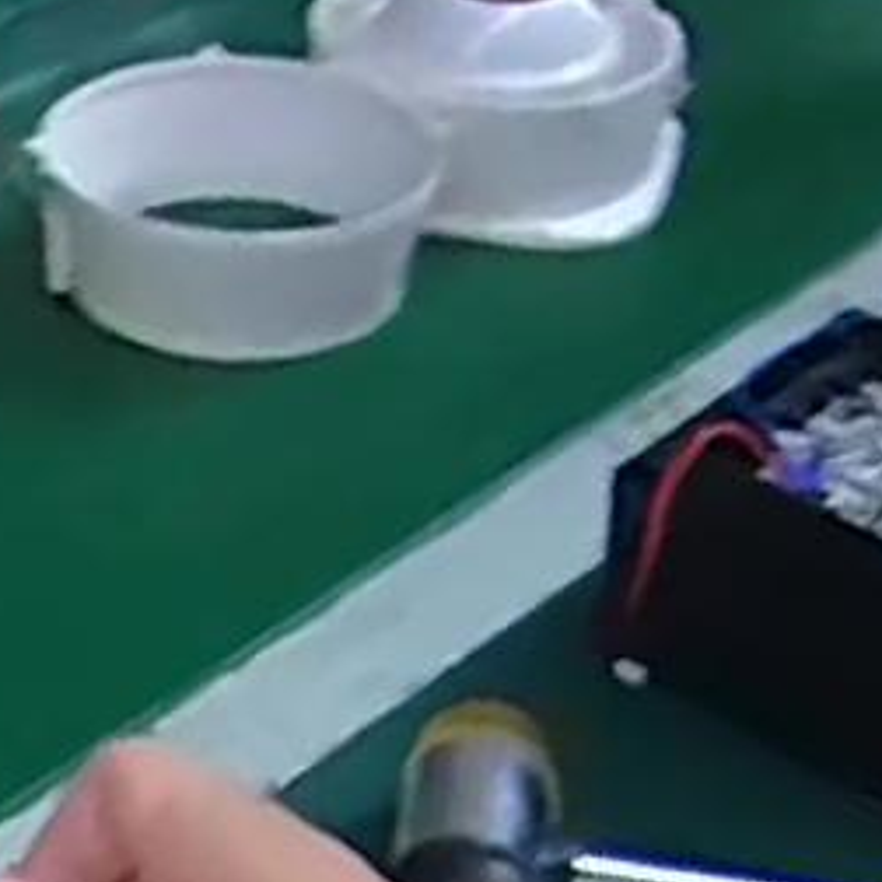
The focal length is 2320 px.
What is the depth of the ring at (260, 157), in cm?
78.6
